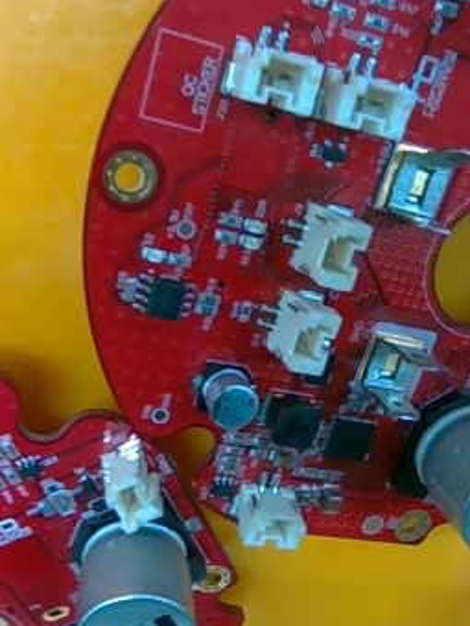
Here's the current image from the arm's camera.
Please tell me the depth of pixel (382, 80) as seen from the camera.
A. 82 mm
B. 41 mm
A. 82 mm
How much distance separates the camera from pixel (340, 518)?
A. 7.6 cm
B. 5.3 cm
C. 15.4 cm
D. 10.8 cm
D. 10.8 cm
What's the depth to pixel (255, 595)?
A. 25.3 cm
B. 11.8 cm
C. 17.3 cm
B. 11.8 cm
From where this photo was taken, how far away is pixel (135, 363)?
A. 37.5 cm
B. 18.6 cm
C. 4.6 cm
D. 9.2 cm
D. 9.2 cm
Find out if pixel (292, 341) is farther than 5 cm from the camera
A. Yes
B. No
A. Yes
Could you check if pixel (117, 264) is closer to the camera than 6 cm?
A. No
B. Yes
A. No
